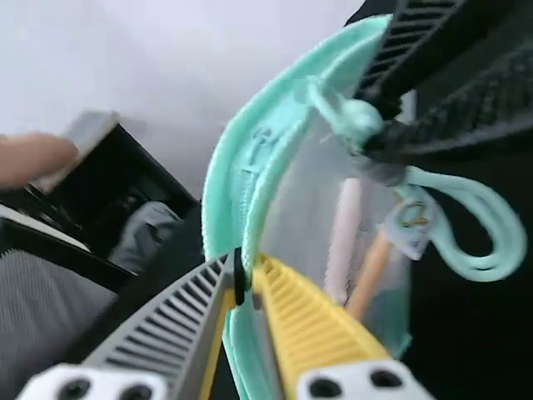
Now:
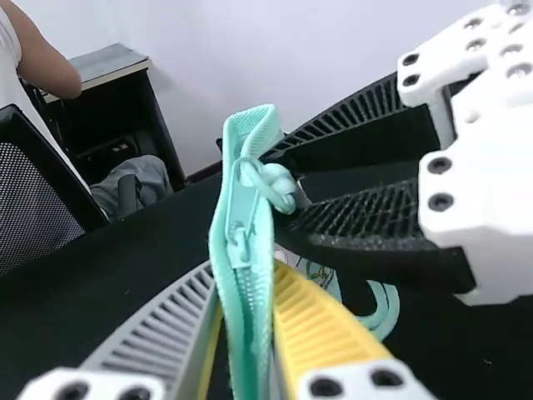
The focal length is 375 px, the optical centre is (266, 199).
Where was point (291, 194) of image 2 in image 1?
moved
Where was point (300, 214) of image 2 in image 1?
moved
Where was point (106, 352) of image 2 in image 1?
on the gripper
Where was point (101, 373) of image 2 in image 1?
on the gripper
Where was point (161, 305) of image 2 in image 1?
on the gripper
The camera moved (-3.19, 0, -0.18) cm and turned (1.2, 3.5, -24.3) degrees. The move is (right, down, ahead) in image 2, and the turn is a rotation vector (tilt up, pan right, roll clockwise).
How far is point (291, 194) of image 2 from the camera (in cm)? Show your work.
Same point in image 1: it moved, so can't triangulate
Depth: about 13.9 cm
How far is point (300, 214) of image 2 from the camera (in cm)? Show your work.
Same point in image 1: it moved, so can't triangulate
Depth: about 13.8 cm
